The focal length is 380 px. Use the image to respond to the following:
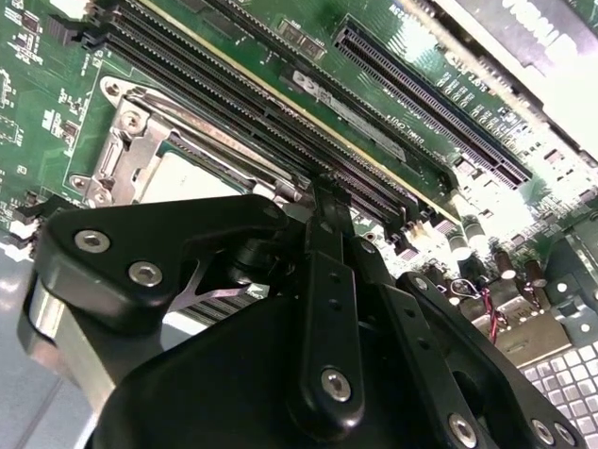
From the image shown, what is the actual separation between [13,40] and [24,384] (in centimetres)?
14.7

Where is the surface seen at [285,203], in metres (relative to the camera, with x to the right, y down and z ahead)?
(-0.006, -0.009, 0.159)

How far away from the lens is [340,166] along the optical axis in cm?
15.1

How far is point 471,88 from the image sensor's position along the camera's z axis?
13.0cm

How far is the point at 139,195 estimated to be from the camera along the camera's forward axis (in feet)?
0.547

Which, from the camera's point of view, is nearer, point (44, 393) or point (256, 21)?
point (256, 21)

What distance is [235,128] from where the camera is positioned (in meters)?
0.144

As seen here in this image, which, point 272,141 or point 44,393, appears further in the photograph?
point 44,393

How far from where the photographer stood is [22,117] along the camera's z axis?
155 mm

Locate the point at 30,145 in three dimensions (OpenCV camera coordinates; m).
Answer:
(-0.120, -0.035, 0.164)

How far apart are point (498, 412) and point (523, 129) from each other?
3.98 inches

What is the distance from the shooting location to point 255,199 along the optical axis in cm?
12.0

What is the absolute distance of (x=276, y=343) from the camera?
0.252ft

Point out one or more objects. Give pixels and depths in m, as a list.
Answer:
- cpu (181, 182): 0.159 m

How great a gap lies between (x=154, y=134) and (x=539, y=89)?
12.9 centimetres

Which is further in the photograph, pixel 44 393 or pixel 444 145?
pixel 44 393

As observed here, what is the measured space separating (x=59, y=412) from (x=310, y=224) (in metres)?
0.151

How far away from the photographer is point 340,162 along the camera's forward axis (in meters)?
0.151
